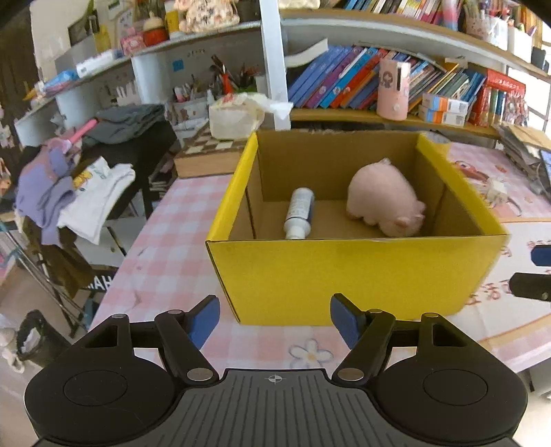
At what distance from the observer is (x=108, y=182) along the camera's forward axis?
1.507 ft

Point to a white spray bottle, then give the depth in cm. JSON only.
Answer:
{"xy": [300, 213], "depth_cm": 31.5}

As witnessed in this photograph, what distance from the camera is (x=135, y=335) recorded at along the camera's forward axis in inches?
3.16

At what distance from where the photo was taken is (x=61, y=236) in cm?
42.3

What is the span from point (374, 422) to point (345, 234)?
0.971ft

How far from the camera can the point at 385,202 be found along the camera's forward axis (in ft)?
0.929

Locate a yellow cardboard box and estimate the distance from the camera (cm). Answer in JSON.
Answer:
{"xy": [344, 275], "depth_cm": 18.0}

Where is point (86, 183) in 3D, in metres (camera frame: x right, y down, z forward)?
(-0.443, -0.124, 0.468)

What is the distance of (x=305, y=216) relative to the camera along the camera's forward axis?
1.029 feet

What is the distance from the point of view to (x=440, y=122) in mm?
564

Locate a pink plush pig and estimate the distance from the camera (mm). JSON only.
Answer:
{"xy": [382, 199], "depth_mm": 284}

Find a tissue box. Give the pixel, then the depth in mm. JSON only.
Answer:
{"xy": [234, 117], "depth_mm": 443}

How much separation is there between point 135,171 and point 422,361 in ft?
1.999

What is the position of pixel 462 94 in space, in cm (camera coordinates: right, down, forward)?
(56.7, -43.5, 53.7)

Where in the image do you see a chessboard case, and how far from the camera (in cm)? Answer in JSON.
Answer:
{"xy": [207, 155], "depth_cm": 45.2}

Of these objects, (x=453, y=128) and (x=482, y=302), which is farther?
(x=453, y=128)

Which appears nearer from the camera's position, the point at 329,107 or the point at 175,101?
the point at 329,107

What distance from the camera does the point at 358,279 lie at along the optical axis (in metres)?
0.182

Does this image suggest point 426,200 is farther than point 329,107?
No

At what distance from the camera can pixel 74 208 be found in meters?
0.419

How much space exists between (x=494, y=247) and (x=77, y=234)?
0.669 meters

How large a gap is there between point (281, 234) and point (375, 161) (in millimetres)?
166
